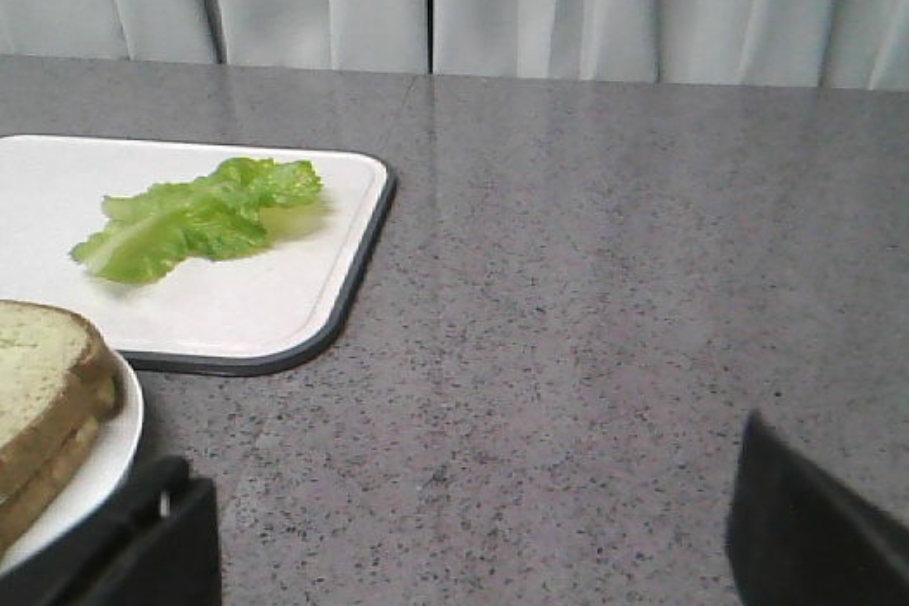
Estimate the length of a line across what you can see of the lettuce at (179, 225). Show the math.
Physical size ≈ 14.8 cm
Edge pixels: (74, 259), (320, 182)
Size in pixels = √((320 - 74)² + (259 - 182)²) = 258 px
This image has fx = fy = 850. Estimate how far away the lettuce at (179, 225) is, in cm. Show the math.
Distance = focal length · physical size / size in pixels = 850 · 14.8 / 258 = 48.8 cm
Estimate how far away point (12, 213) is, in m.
0.543
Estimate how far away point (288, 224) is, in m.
0.532
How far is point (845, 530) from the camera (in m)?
0.087
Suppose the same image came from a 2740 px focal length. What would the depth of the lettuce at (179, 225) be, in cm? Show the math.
Distance = focal length · physical size / size in pixels = 2740 · 14.8 / 258 = 157.2 cm
